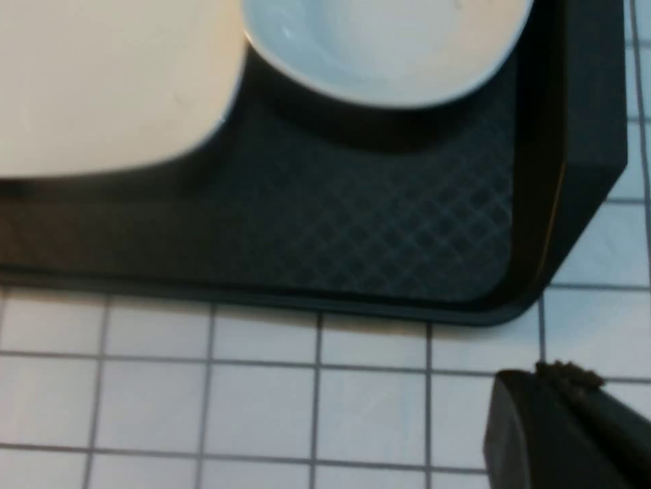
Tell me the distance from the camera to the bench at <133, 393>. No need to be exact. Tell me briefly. Roughly 275 mm from the viewpoint.
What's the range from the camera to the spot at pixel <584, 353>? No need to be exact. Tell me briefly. Depth: 275 mm.
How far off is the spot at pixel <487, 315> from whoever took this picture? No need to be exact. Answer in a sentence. It's roughly 273 mm from the lens.
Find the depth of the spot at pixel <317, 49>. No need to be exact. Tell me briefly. Roughly 308 mm from the viewpoint.
